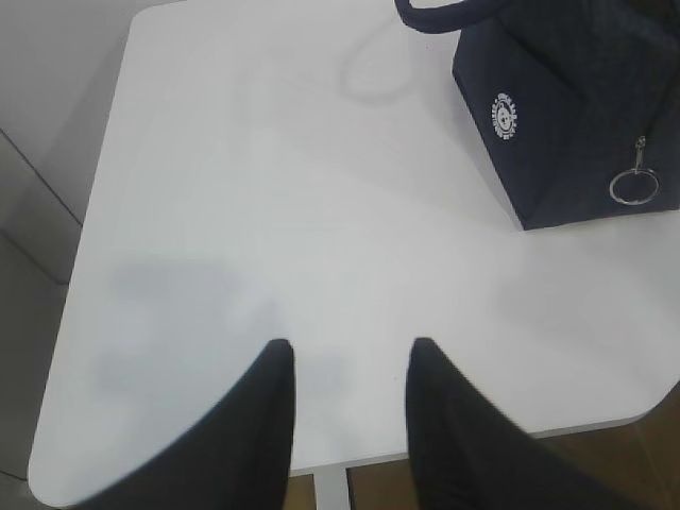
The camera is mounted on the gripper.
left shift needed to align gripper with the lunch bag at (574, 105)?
no

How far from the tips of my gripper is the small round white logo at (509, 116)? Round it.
roughly 29 centimetres

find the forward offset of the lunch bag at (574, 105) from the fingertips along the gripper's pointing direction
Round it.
roughly 21 centimetres

